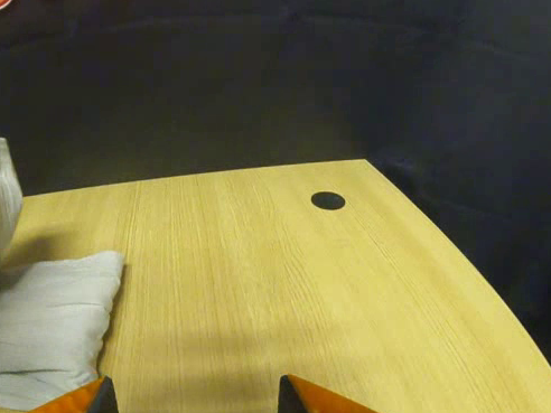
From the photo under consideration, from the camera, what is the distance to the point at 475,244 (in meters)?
0.652

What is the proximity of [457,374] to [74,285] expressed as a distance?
16.35 inches

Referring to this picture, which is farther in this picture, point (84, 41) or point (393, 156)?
point (393, 156)

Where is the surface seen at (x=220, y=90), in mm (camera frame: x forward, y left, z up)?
(524, 78, 205)

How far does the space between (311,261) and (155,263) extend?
19.8cm

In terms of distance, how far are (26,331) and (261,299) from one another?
0.832 feet

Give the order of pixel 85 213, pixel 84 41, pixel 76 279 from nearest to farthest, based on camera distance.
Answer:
1. pixel 76 279
2. pixel 84 41
3. pixel 85 213

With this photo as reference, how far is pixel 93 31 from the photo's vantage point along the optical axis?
0.407m

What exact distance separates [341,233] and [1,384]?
457 millimetres

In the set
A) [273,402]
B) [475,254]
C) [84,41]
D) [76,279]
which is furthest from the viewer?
[475,254]

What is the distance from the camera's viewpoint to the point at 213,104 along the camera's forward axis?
0.539 m

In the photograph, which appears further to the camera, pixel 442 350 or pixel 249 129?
pixel 249 129

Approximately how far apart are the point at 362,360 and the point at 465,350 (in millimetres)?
118

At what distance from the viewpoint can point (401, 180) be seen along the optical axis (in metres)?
0.700

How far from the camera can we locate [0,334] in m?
0.258

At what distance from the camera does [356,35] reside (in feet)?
1.630

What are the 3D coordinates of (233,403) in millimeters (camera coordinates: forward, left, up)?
(266, 27, -192)

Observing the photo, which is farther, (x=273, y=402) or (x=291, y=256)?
(x=291, y=256)

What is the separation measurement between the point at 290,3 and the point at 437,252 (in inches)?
17.17

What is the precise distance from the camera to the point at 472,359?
0.984 feet

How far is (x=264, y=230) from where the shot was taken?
49.5 centimetres

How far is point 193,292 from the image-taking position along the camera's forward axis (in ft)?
1.264

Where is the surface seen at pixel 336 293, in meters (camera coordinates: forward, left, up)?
(0.390, -0.072, -0.109)
